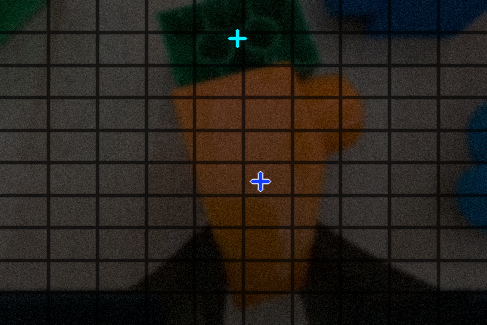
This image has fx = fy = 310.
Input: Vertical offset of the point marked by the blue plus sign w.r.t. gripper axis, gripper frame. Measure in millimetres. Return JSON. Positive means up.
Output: {"up_mm": 26}
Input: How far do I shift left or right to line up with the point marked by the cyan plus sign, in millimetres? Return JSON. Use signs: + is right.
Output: {"right_mm": -7}
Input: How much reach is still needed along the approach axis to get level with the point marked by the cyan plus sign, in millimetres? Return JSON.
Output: {"answer_mm": 19}
